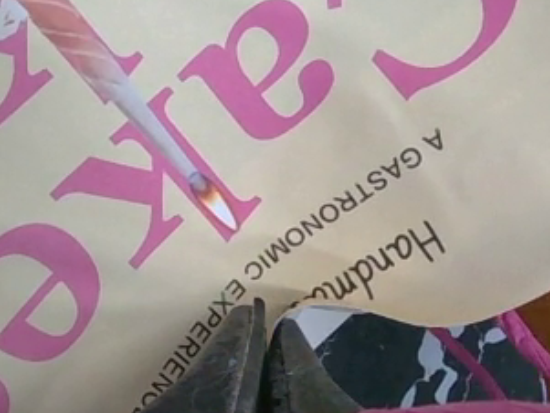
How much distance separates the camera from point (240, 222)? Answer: 15.0 cm.
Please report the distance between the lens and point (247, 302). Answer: 14.8 cm.
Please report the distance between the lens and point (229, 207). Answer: 15.0 cm.
